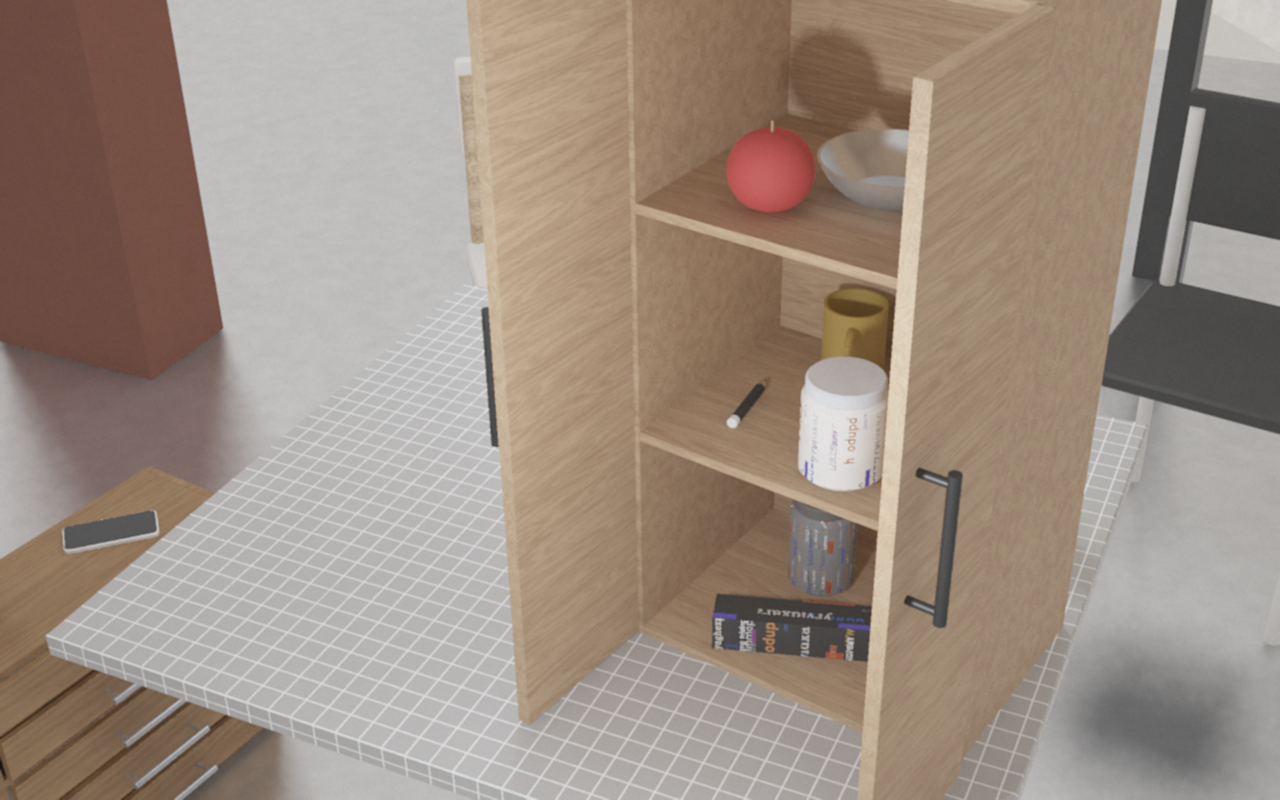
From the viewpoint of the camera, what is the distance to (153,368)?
374.1cm

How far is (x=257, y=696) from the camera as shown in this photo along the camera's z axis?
5.334ft

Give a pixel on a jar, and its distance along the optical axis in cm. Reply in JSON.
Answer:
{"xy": [843, 423], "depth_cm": 143.0}

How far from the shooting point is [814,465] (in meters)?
1.468

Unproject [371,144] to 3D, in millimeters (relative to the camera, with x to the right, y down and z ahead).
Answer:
(-838, -797, 4970)

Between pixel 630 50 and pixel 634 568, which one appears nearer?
pixel 630 50

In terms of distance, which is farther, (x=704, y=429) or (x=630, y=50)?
(x=704, y=429)

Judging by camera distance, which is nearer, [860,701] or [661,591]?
[860,701]

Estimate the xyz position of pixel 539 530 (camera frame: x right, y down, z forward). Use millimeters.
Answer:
(-94, 122, 1487)

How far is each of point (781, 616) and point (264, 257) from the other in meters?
2.961

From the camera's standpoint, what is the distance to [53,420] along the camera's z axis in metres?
3.603

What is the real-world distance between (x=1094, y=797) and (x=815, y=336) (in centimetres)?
122.7

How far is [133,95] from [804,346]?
2.278 m

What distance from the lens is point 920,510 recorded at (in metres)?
1.213

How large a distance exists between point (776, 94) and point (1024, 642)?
601mm

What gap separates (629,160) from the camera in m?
1.421

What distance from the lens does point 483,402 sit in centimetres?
211.1

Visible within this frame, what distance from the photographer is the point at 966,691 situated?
1.447 metres

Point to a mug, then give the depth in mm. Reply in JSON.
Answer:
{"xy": [855, 325], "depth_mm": 1596}
